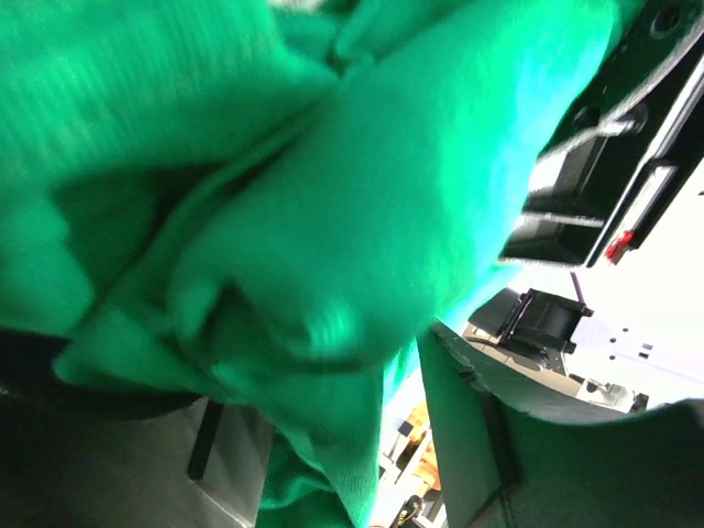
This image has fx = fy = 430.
Q: the depth at the surface at (600, 99) in cm? Reply in plain English.
A: Around 13.8 centimeters.
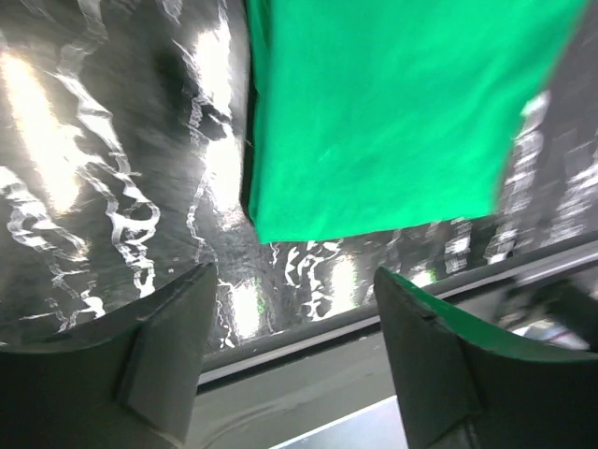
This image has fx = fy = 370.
Q: the depth at the surface at (545, 210) in cm? Reply in plain English.
A: Around 39.3 centimeters.
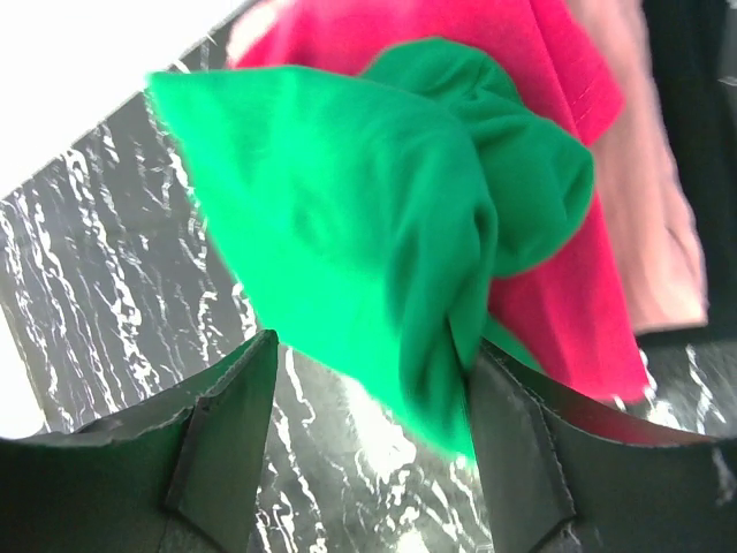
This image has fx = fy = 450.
Q: the depth at the surface at (615, 342) in cm? Reply in plain English.
A: Around 18.5 centimeters.
